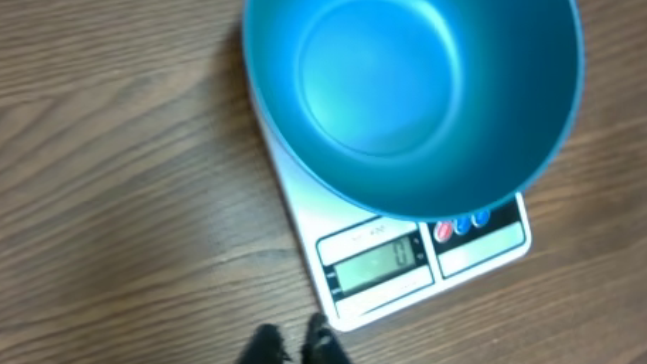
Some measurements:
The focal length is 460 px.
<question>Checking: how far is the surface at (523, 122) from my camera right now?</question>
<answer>248 mm.</answer>
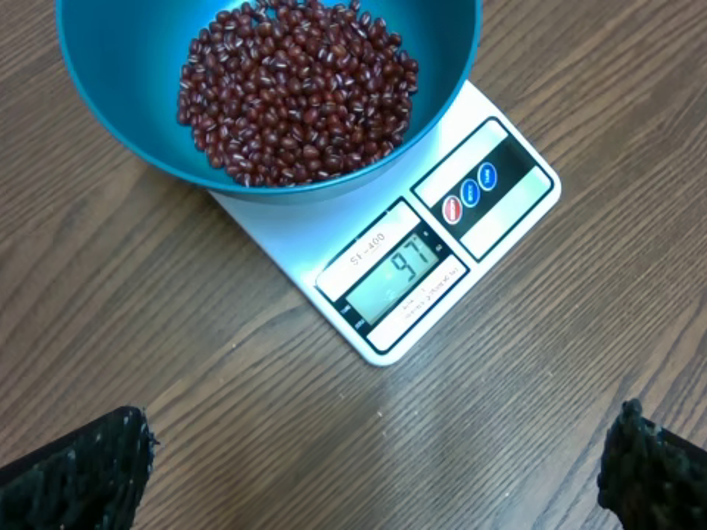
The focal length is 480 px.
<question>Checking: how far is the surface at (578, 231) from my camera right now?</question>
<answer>279 mm.</answer>
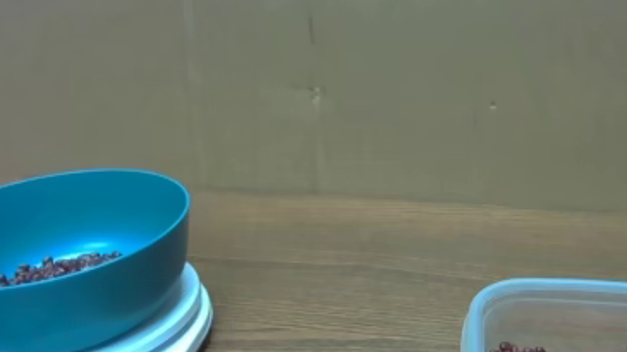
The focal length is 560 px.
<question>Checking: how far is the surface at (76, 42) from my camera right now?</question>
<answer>683 mm.</answer>
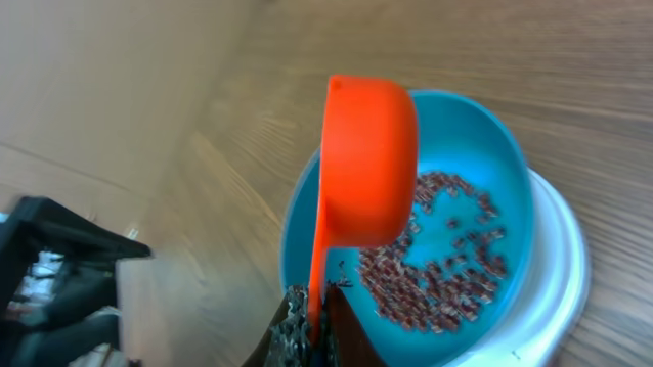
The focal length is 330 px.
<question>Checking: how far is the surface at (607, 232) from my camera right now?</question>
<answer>197 mm.</answer>
